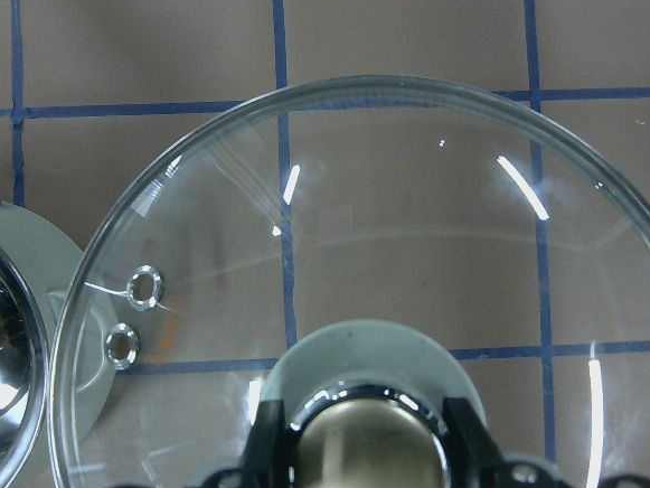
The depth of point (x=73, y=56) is 46.9 centimeters.
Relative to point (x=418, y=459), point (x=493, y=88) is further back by 34.5 centimeters.
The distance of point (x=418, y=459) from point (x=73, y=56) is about 47.9 centimeters.
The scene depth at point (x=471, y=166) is 44.1 centimeters.
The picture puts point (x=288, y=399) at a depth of 15.3 centimeters.
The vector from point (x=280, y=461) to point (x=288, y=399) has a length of 2.0 centimeters.
